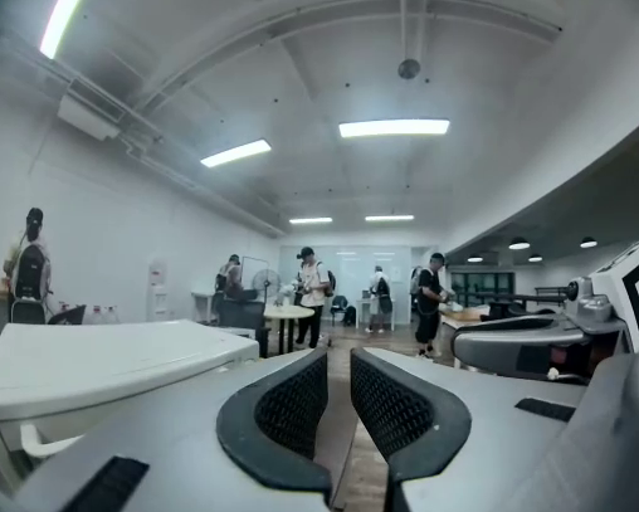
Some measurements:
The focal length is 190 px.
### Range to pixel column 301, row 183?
about 4.65 meters

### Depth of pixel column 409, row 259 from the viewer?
about 4.90 meters

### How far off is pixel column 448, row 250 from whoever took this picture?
about 4.50 meters

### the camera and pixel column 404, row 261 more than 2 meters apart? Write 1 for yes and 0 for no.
1

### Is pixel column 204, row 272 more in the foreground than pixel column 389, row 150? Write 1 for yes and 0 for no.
0

